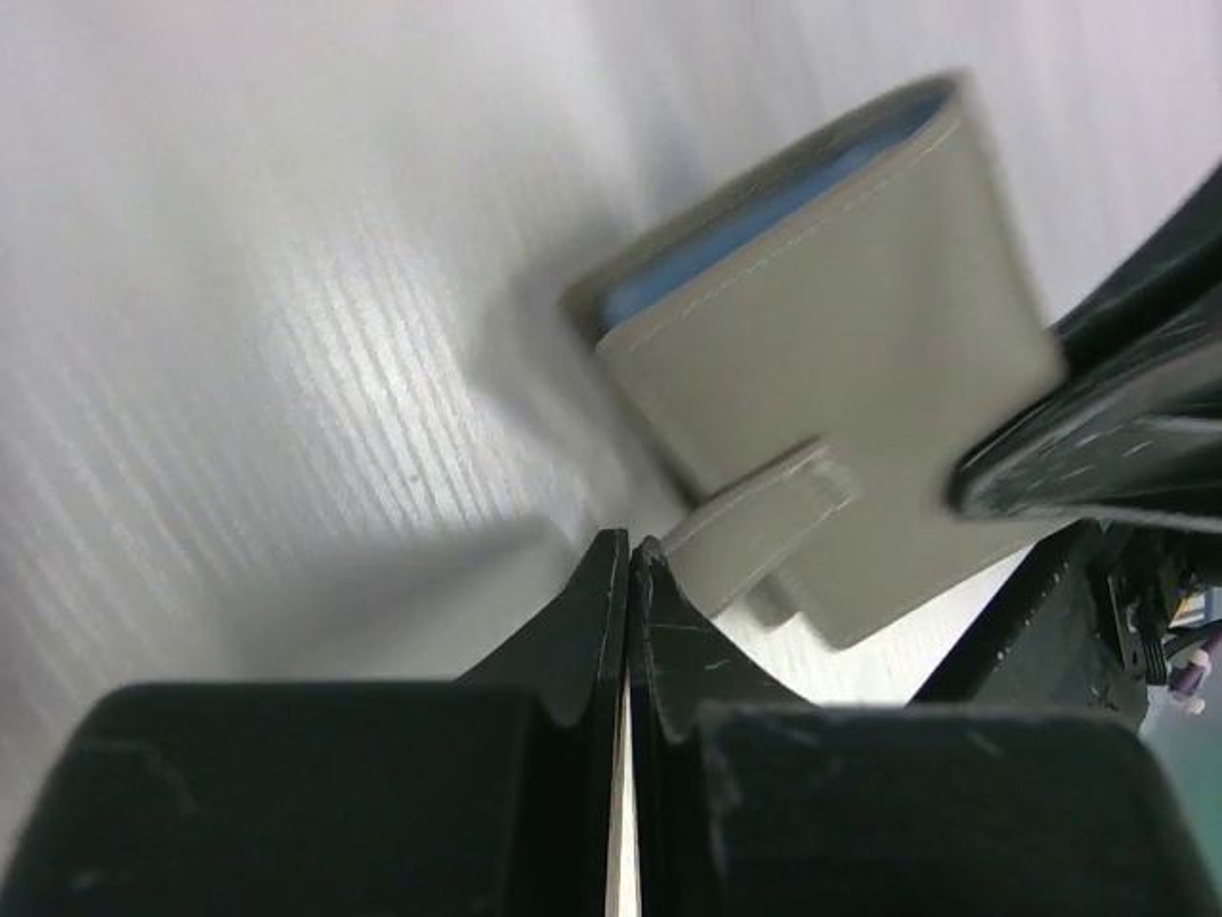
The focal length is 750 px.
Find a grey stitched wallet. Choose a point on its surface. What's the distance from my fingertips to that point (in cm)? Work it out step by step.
Where the fingertips would meet: pixel (625, 556), depth ~ 14.9 cm
Grey stitched wallet: pixel (821, 333), depth ~ 13.3 cm
Forward = object depth - fingertip depth = 13.3 - 14.9 = -1.6 cm
Right of the fingertips ~ 3.5 cm
Down from the fingertips ~ -4.2 cm
Distance = sqrt(forward**2 + right**2 + down**2) = sqrt((-1.6)**2 + 3.5**2 + (-4.2)**2) = 5.7 cm
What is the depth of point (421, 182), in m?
0.14
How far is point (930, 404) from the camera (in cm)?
14.6
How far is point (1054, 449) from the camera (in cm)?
15.1
